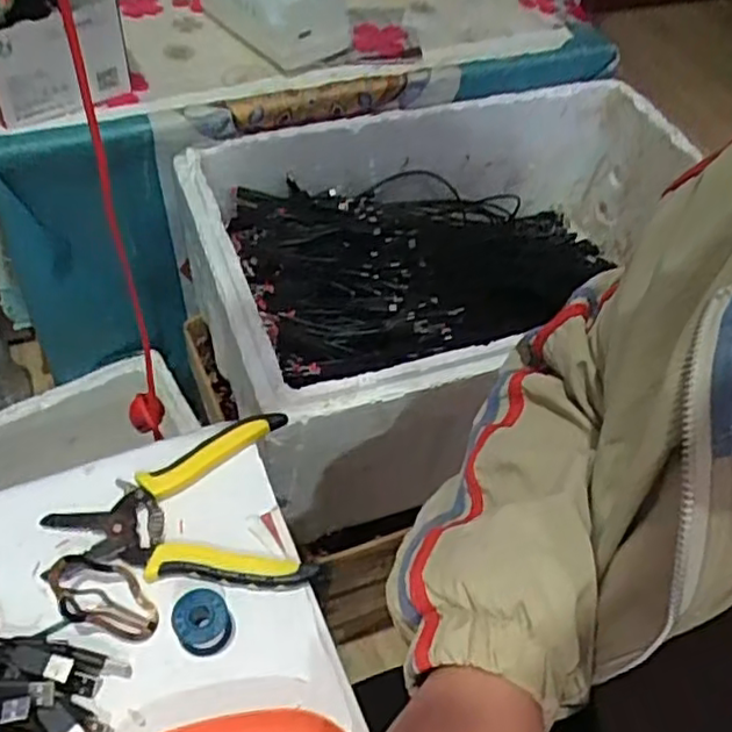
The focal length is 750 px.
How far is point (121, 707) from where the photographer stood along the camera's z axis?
0.404 m

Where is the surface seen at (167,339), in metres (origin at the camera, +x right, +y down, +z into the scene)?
(-0.241, -0.032, 0.916)

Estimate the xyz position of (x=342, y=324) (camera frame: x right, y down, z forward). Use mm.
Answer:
(-20, -35, 634)

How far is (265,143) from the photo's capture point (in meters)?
0.739

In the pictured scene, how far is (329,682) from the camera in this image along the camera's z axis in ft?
1.371

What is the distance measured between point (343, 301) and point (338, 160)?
20.9 cm

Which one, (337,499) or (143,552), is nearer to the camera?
(143,552)

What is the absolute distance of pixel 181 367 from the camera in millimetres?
949

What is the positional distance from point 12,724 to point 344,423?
11.47 inches

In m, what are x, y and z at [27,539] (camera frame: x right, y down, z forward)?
(-0.206, 0.105, 0.457)

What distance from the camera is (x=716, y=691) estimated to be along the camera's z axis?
0.822 ft

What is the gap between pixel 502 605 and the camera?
12.52 inches

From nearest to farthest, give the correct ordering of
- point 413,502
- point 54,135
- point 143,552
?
point 143,552 < point 54,135 < point 413,502

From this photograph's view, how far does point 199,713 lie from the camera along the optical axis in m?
0.406

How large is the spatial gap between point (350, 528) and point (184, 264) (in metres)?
0.363

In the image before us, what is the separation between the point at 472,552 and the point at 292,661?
5.88 inches

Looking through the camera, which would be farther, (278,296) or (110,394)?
(110,394)

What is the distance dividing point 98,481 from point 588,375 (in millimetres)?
309

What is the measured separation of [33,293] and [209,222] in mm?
237

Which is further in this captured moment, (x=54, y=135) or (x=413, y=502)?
(x=413, y=502)

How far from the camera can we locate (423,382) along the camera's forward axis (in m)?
0.577

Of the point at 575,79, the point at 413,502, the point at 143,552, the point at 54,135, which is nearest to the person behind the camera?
the point at 143,552

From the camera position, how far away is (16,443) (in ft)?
2.758
